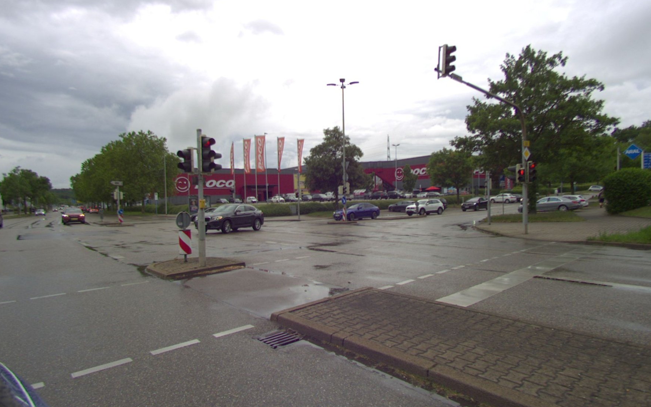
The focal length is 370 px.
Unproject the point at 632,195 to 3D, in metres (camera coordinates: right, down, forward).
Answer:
(18.89, -0.44, 23.20)

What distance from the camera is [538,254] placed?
33.1ft

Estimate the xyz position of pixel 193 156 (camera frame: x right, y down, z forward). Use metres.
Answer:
(-3.10, -1.06, 8.59)

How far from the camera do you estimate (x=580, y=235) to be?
45.1ft

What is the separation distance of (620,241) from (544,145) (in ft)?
44.2

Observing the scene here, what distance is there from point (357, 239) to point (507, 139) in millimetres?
14303

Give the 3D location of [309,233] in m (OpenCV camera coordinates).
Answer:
(-0.84, 1.49, 18.98)

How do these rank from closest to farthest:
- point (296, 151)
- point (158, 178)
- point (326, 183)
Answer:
1. point (326, 183)
2. point (296, 151)
3. point (158, 178)

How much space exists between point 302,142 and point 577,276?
39971mm

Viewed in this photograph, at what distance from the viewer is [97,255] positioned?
11492mm

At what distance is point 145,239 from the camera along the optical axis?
17282 mm

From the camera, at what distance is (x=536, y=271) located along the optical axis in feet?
24.5

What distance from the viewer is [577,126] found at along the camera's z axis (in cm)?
2263

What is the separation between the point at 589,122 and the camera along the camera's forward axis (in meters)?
21.4

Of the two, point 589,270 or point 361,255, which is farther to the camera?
point 361,255

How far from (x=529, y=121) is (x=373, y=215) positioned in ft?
47.8

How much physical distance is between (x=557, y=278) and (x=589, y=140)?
2171 cm

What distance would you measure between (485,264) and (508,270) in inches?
32.8

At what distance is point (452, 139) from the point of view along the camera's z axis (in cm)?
2625

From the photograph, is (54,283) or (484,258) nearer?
(54,283)

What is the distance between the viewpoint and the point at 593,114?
826 inches

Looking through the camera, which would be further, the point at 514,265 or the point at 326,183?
the point at 326,183

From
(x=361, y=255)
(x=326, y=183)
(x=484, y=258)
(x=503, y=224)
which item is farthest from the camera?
(x=326, y=183)
